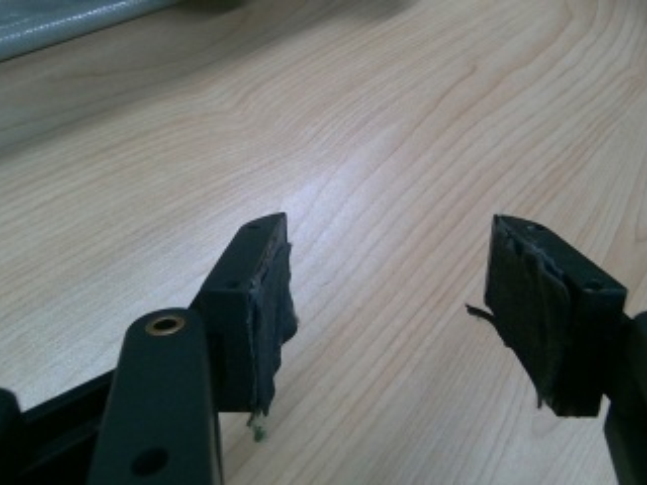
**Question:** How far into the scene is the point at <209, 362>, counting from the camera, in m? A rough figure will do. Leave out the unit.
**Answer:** 0.06

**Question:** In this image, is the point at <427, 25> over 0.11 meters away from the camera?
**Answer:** yes

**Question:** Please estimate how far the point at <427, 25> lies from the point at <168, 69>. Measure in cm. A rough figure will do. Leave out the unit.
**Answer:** 15

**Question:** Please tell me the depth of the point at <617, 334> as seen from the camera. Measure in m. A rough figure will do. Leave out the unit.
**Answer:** 0.07

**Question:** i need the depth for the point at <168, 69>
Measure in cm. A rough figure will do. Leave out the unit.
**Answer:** 19

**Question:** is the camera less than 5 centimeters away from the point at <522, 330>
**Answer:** no

